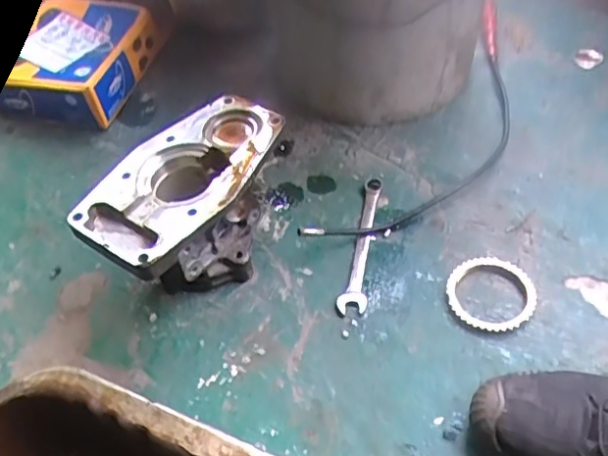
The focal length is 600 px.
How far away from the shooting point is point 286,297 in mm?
572

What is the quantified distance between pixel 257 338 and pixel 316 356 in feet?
0.187

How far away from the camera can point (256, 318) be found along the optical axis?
1.841 ft

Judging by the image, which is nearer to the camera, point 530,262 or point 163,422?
point 163,422

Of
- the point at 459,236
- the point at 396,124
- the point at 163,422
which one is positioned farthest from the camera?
the point at 396,124

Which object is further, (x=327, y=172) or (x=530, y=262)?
(x=327, y=172)

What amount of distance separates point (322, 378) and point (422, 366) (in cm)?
8.7

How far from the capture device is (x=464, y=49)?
64.9cm

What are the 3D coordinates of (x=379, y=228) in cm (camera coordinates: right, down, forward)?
(7.5, 0.1, 60.1)

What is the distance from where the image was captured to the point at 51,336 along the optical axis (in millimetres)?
566

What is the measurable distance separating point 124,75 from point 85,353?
13.90 inches

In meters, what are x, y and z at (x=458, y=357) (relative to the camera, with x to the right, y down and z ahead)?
(0.135, 0.114, 0.527)

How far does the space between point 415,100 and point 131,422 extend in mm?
464

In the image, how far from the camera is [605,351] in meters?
0.516

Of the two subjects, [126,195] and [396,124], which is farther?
[396,124]

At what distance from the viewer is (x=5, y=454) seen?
1.516ft

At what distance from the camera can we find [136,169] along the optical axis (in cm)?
53.0

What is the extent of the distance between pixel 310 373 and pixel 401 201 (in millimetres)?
206

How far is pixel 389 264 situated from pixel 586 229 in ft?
0.639

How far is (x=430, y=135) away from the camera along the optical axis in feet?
2.217

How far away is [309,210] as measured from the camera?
62.9cm

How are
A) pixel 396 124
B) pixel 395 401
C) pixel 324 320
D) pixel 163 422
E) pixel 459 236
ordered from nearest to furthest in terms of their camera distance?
pixel 163 422 → pixel 395 401 → pixel 324 320 → pixel 459 236 → pixel 396 124

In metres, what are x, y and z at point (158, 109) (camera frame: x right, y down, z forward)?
(-0.181, -0.147, 0.747)
